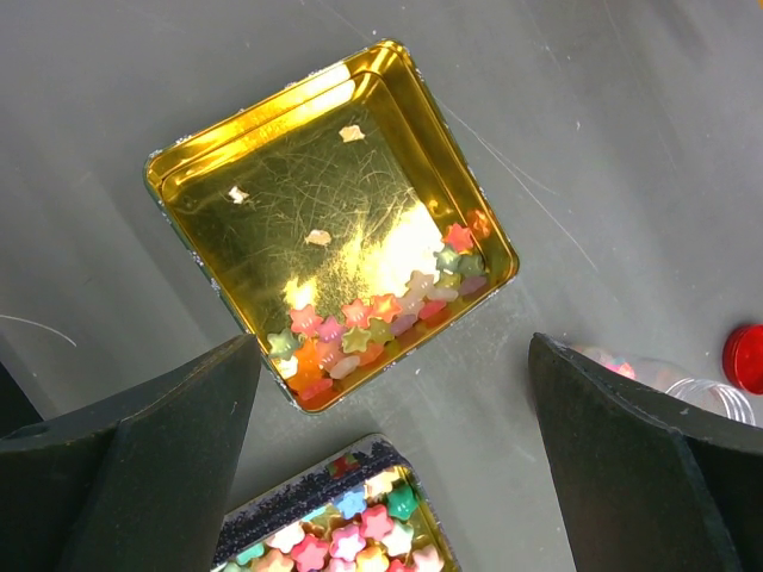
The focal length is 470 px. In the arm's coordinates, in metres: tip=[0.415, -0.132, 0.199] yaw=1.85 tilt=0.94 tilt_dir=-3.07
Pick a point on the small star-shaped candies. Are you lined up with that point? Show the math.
Small star-shaped candies: pixel (382, 316)
Where the gripper would land if lowered vertically: (325, 326)
Error right in the picture ≈ 0.038 m
Error up in the picture ≈ 0.007 m
Picture right, in the arm's axes = (cos(yaw), sin(yaw)) = (cos(1.85), sin(1.85)) = (-0.276, 0.961)
Picture up, in the arm's axes = (-sin(yaw), cos(yaw)) = (-0.961, -0.276)
Move = error right × picture right + error up × picture up = 0.038 × (-0.276, 0.961) + 0.007 × (-0.961, -0.276) = (-0.017, 0.035) m
Target = tip + move = (0.415, -0.132) + (-0.017, 0.035) = (0.398, -0.097) m
Length of the move = √((-0.017)² + 0.035²) = 0.039 m
Lined up (within 0.02 m)? 0.039 ≥ 0.02, so no
